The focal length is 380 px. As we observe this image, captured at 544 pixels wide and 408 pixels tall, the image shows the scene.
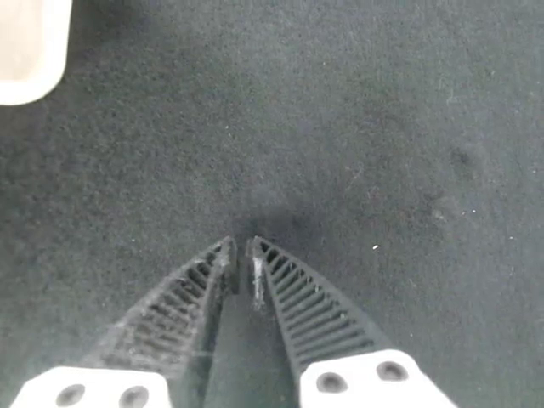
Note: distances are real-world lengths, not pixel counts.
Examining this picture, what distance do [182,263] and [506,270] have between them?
0.477 feet

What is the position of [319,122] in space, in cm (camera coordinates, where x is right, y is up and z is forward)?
(2.3, 3.3, 16.9)

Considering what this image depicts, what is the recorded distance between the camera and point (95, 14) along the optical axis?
0.506ft

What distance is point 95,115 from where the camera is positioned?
14.8cm

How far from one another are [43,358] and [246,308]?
0.070 m

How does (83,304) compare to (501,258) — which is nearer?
(83,304)

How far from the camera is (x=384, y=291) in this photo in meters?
0.162

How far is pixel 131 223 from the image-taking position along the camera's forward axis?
0.144 meters

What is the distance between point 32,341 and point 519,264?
20.4 centimetres

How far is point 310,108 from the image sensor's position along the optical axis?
169 millimetres

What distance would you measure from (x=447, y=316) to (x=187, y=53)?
0.515 feet

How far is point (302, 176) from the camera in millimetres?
163

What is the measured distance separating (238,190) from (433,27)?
13.0 centimetres

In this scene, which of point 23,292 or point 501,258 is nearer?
point 23,292

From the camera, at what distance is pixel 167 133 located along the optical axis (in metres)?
0.153

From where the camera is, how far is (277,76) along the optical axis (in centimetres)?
16.8

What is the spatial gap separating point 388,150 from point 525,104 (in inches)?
3.27

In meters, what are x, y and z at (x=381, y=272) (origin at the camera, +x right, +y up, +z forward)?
(0.048, -0.031, 0.164)

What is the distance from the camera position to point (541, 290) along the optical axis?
18.1 centimetres

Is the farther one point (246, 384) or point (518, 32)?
point (518, 32)

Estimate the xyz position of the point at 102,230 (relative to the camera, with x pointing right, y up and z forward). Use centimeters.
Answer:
(-6.0, -1.2, 14.2)
